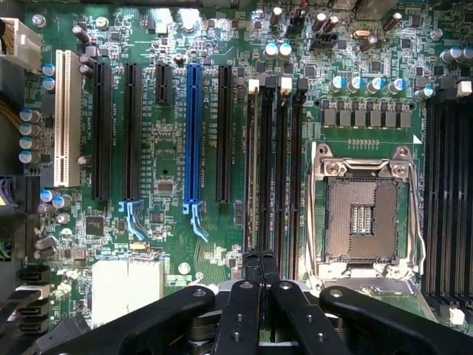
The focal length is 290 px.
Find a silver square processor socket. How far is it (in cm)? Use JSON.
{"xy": [364, 215], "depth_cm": 19.9}
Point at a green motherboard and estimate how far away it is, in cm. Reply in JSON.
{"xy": [170, 112], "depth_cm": 19.7}
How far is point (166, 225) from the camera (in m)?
0.198
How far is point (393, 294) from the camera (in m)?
0.189
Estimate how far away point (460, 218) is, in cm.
19.8
